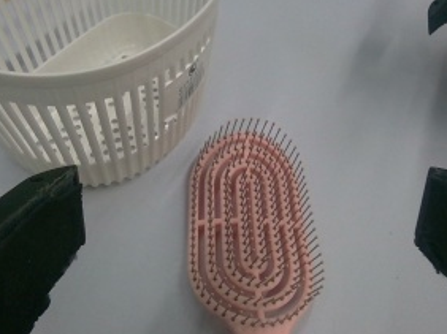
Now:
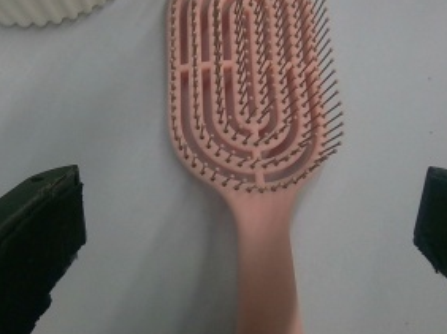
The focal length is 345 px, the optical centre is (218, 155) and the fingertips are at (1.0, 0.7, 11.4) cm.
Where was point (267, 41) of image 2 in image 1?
[264, 204]
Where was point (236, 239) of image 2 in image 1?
out of view
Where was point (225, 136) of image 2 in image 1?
[233, 279]
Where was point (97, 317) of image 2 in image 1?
out of view
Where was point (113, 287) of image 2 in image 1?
out of view
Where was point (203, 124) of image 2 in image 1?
[217, 269]
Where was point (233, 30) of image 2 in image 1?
[239, 196]
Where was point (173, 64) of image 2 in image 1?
[193, 219]
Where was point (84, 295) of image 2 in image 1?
out of view
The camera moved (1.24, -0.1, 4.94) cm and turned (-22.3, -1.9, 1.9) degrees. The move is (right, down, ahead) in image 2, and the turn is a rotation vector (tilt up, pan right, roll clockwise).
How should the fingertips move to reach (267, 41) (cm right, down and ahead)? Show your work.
Same point in image 1: (264, 204)
Lens distortion: small
Without the rotation = (264, 204) rotated by (22.3, 1.9, -1.9) degrees = (276, 66)
Shift in y = 66 - 41 = 25 px
Pixels from centre = 66 - 155 = -89 px
Depth = (focal length * move down - pixels from centre * move ahead) / shift = (345 * (-0.1) - (-89) * 4.94) / 25 = (-34.5 - (-439.66)) / 25 = 405.16 / 25 = 16.2 cm
Right of the camera = (x - centre x) * depth / focal length = (267 - 218) * 16.2 / 345 = 2.3 cm
Down from the camera = (y - centre y) * depth / focal length = (41 - 155) * 16.2 / 345 = -5.4 cm
From the fingertips = (right, down, depth) - fingertips = (2.3, -5.4, 16.2) - (1.0, 0.7, 11.4) = (1.3, -6.1, 4.8) cm
If I closed now, would that point be between the fingertips? no
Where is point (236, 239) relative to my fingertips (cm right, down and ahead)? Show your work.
Same point in image 1: out of view, so can't triangulate
Depth by eye ≈ 13.3 cm
Right of the camera = (x - centre x) * depth / focal length = (236 - 218) * 13.3 / 345 = 0.7 cm
Down from the camera = (y - centre y) * depth / focal length = (239 - 155) * 13.3 / 345 = 3.2 cm
From the fingertips = (right, down, depth) - fingertips = (0.7, 3.2, 13.3) - (1.0, 0.7, 11.4) = (-0.3, 2.5, 1.9) cm
If I closed now, would that point be between the fingertips? no
